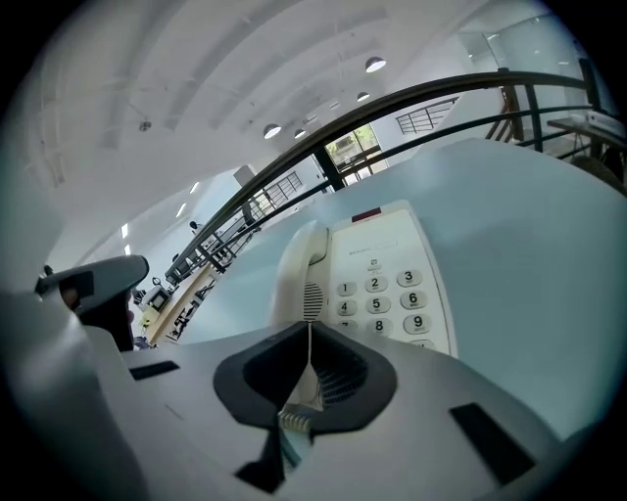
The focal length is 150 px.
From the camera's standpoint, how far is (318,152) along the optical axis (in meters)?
0.65

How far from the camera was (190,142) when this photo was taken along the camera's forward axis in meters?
2.80

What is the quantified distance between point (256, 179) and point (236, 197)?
20.3cm

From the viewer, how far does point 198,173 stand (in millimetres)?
3196

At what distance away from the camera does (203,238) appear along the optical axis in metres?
1.21

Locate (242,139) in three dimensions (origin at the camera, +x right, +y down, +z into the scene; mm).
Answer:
(-2662, -4137, 4537)

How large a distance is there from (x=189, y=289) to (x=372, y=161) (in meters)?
1.52

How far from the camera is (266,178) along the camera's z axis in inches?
30.36

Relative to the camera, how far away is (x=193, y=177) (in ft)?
10.07

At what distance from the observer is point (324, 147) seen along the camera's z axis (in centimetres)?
63.5

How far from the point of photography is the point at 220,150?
149.22 inches

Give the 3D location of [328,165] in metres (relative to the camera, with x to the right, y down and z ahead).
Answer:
(0.078, -0.416, 0.682)

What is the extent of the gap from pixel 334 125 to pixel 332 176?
24.5 centimetres

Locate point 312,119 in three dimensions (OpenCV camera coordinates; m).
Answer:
(-0.043, -5.370, 5.016)

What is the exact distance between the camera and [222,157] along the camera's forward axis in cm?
389.9
